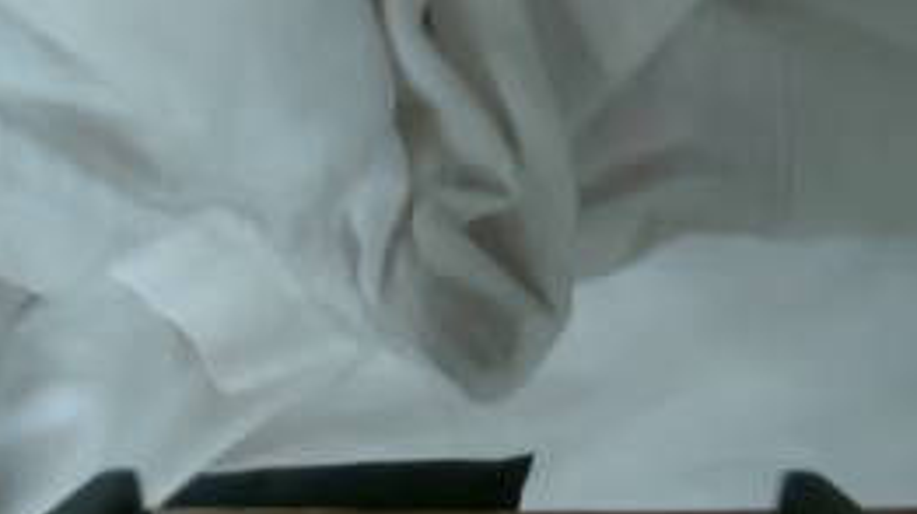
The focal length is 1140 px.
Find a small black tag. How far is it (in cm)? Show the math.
Position in the image: (348, 491)
Endpoints: (194, 482), (523, 482)
Apparent span = 523 - 194 = 329 px
Actual span: about 6.2 cm
Distance = focal length * actual span / apparent span = 1140 * 6.2 / 329 = 21.5 cm
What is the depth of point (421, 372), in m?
0.202
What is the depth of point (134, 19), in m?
0.143
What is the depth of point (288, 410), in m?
0.203
